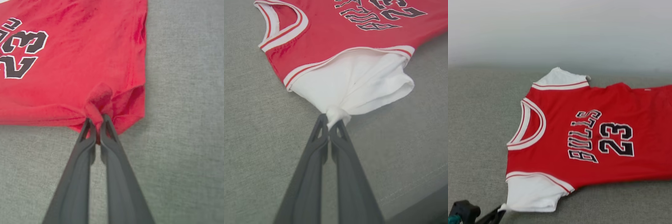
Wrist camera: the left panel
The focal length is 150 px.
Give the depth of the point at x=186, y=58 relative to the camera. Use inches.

approx. 6.6 in

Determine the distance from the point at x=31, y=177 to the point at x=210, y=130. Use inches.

approx. 6.9 in

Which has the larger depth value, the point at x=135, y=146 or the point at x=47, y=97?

the point at x=47, y=97

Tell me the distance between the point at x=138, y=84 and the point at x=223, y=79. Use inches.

approx. 3.2 in

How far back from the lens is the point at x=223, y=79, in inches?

approx. 6.1 in

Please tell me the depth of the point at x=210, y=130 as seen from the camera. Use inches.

approx. 5.4 in

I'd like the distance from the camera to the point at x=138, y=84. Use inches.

approx. 6.1 in

